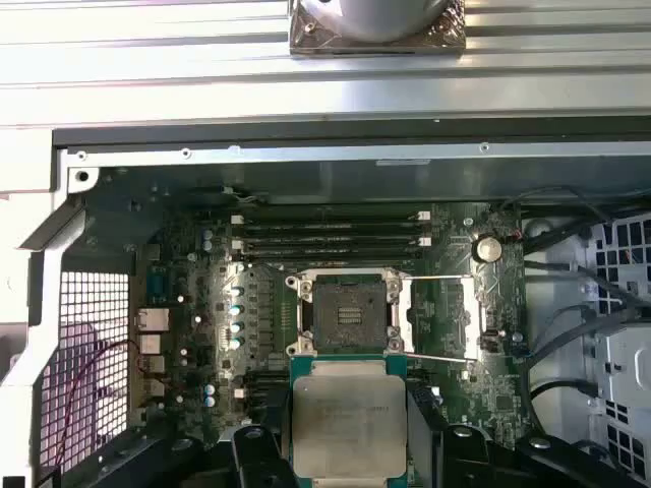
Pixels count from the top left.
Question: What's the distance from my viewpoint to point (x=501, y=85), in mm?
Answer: About 189mm.

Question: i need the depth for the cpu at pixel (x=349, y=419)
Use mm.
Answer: Depth: 153mm.

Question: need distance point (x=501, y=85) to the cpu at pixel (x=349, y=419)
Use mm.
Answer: Around 164mm, point to point.

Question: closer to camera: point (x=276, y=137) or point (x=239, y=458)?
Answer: Pretty sure it's point (x=239, y=458).

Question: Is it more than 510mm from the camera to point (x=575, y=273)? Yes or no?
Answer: no

